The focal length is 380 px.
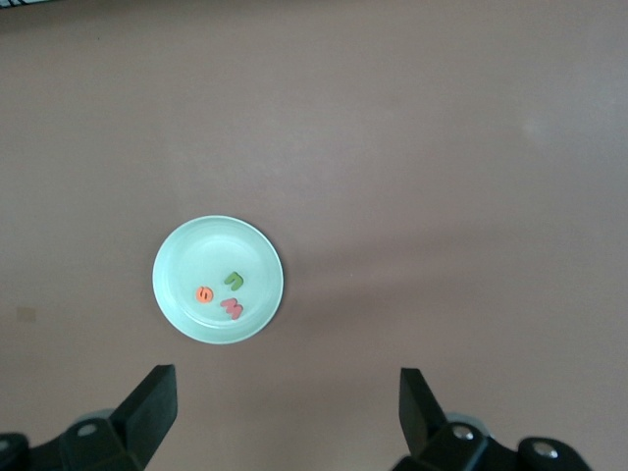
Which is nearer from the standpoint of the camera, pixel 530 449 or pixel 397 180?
pixel 530 449

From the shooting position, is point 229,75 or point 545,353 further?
point 545,353

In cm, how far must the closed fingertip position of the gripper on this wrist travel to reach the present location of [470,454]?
8.5

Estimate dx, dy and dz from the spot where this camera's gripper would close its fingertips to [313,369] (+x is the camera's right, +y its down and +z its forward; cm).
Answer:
(0.6, 15.5, 45.1)

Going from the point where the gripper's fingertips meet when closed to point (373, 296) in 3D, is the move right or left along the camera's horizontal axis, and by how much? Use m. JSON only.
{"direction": "right", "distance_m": 0.101}

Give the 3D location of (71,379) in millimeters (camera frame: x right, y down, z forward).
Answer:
(-403, 234, 618)

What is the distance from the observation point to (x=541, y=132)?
577mm

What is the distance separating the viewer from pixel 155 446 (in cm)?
13.1

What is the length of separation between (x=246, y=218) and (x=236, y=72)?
0.22 m

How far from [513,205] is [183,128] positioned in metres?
0.52

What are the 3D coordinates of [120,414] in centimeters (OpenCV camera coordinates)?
(-6.0, 5.4, 11.4)

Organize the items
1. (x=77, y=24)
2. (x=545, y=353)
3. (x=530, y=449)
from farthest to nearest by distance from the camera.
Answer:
(x=545, y=353)
(x=77, y=24)
(x=530, y=449)

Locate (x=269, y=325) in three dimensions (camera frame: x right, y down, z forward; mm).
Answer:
(-75, 141, 608)

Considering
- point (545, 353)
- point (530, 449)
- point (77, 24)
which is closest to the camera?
point (530, 449)

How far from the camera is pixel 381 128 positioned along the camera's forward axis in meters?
0.58

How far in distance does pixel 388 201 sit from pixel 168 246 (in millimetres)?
342

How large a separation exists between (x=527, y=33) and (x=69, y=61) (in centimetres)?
68.9

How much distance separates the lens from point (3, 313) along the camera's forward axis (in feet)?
1.99

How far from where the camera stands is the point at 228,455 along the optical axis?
630 millimetres

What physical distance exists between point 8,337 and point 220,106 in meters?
0.51

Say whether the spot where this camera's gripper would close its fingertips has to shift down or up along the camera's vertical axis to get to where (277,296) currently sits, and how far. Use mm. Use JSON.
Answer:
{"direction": "down", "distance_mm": 31}

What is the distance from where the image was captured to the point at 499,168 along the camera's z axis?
1.911 ft

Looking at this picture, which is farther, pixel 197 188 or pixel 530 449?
pixel 197 188

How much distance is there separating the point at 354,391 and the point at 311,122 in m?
0.43

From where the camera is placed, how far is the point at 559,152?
1.902ft

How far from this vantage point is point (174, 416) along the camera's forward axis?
14.7cm

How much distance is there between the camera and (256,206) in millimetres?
589
